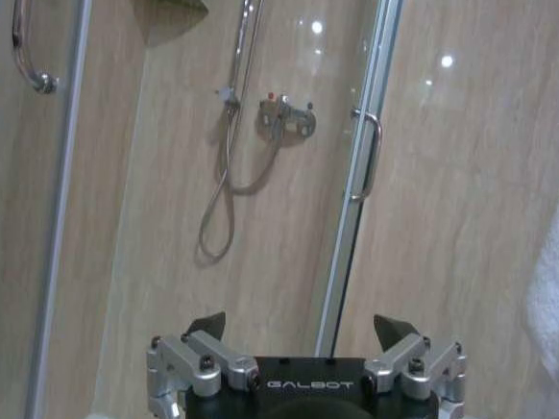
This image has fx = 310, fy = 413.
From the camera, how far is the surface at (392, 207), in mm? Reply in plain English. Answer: Roughly 1177 mm from the viewpoint.
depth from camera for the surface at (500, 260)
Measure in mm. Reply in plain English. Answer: Somewhere near 1133 mm.
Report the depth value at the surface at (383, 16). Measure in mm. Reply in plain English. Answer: Estimated at 753 mm.
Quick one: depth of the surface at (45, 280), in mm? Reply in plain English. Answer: Depth: 503 mm.
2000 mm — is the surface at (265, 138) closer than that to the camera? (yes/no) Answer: Yes.
